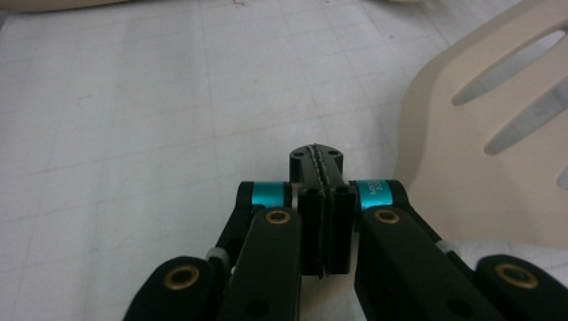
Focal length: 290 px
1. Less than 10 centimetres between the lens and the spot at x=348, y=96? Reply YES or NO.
NO
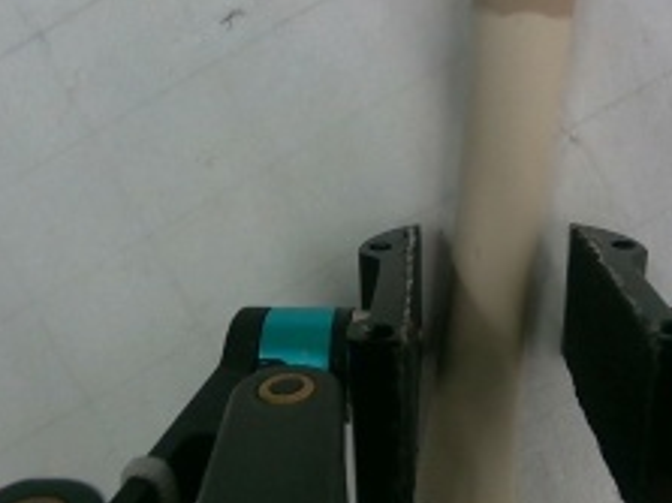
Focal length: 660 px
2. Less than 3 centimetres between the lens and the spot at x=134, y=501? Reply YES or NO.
NO
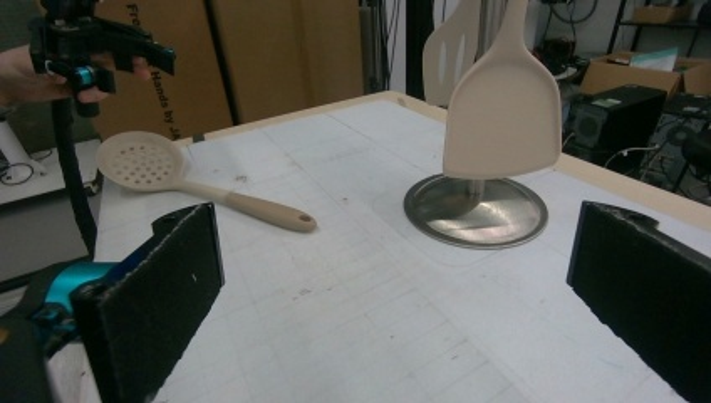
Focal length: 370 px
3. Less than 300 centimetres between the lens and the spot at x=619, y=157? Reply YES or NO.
YES
